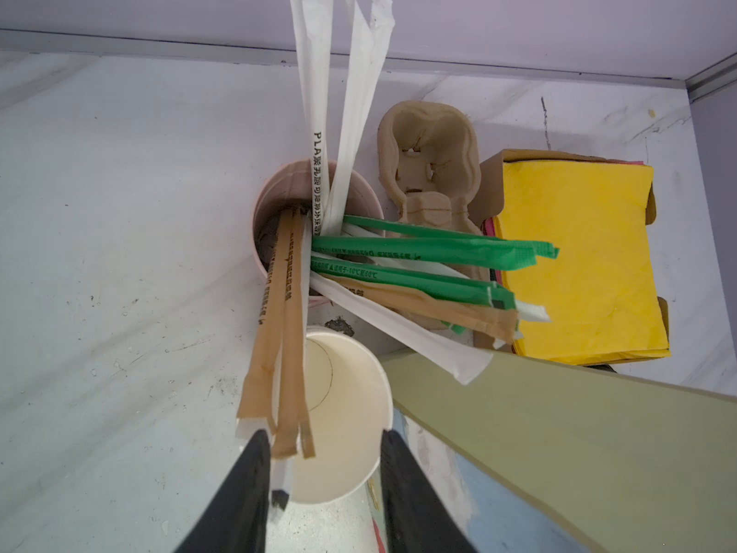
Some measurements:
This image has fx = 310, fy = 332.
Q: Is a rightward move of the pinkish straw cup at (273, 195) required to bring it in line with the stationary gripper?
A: Yes.
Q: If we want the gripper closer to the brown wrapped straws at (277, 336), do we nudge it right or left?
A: Left.
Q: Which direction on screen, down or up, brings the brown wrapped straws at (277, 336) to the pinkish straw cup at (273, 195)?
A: Up.
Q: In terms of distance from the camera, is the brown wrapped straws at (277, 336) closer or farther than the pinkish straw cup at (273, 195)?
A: Closer.
